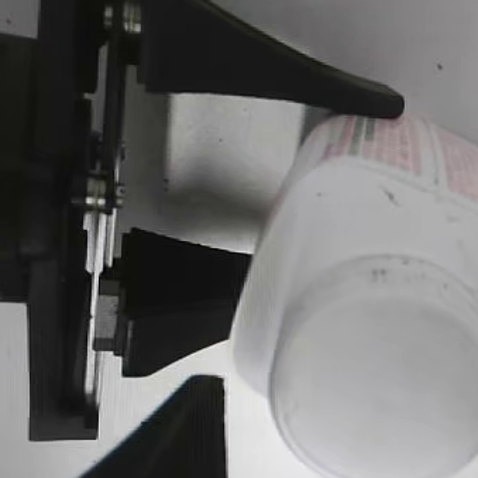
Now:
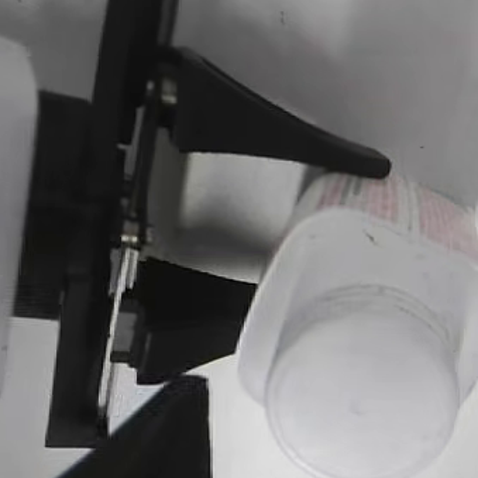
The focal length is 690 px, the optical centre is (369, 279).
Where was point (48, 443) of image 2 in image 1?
[32, 437]
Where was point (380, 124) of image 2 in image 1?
[390, 55]
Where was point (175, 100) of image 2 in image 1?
[140, 29]
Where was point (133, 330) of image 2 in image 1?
[115, 315]
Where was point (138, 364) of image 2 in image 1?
[123, 354]
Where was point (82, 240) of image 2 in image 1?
[40, 209]
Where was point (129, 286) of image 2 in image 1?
[107, 263]
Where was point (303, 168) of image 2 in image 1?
[303, 109]
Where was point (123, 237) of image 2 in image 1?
[88, 200]
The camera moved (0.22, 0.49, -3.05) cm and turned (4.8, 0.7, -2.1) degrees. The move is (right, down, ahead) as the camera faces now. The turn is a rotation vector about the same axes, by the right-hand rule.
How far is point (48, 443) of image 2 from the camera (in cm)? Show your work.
Same point in image 1: (32, 437)
Lens distortion: small
With the camera's turn undone = (32, 437) rotated by (-4.8, -0.7, 2.1) degrees = (7, 487)
Parallax in y = 487 - 443 = 44 px
Pixels from centre = 487 - 279 = 208 px
Depth = (focal length * move down - pixels from centre * move ahead) / parallax = (690 * 0.49 - 208 * (-3.05)) / 44 = (338.1 - (-634.4)) / 44 = 972.5 / 44 = 22.1 cm
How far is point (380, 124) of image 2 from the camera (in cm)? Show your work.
Same point in image 1: (390, 55)
Lens distortion: small
With the camera's turn undone = (390, 55) rotated by (-4.8, -0.7, 2.1) degrees = (388, 118)
Parallax in x = 388 - 380 = 8 px, too small to triangulate
Estimated depth: about 25.0 cm
